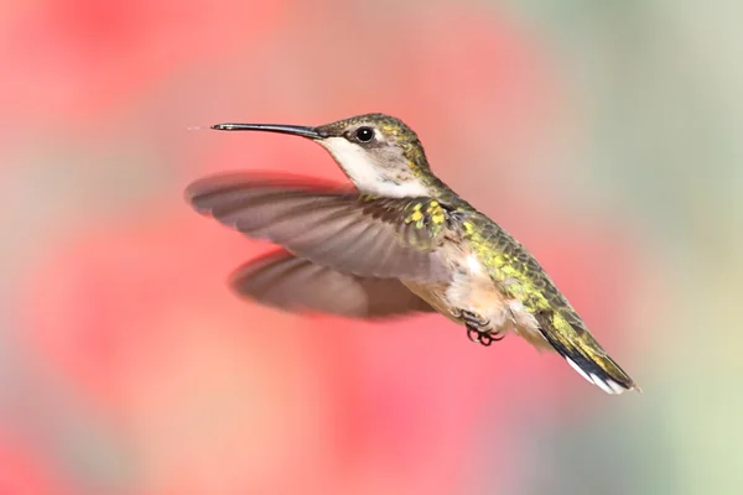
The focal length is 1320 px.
measured depth of the hummingbird at (x=394, y=244) (metres): 0.21
distance from the hummingbird at (x=394, y=244) to pixel (x=450, y=303) (metres): 0.02
pixel (x=414, y=219) depth estimate (metres): 0.21
pixel (x=414, y=219) ↔ pixel (x=520, y=282) distance (metres): 0.03
pixel (x=450, y=303) distance to camera (metres): 0.22
camera range to pixel (x=520, y=282) (metres): 0.23
